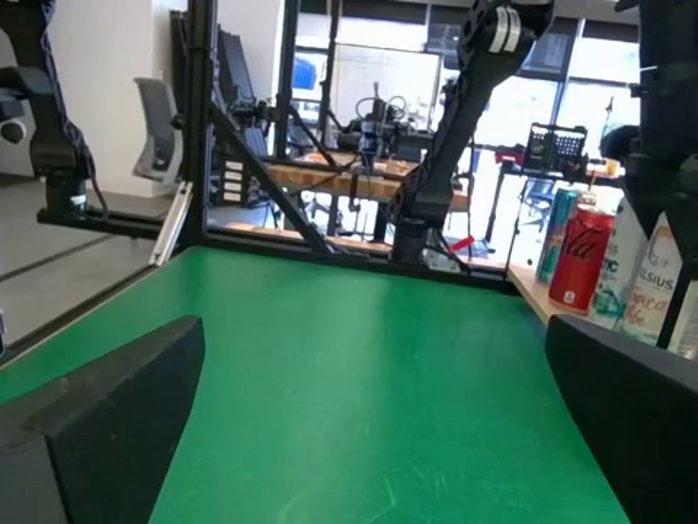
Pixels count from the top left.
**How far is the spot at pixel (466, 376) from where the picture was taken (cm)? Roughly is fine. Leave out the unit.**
52

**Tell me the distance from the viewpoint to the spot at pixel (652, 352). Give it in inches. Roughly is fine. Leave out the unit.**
3

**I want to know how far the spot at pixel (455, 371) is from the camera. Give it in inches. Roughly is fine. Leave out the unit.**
21

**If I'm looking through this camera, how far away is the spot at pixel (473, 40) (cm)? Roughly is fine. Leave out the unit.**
57

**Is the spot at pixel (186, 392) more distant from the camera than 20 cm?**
no

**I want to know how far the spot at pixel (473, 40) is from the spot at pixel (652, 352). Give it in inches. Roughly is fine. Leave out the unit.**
23

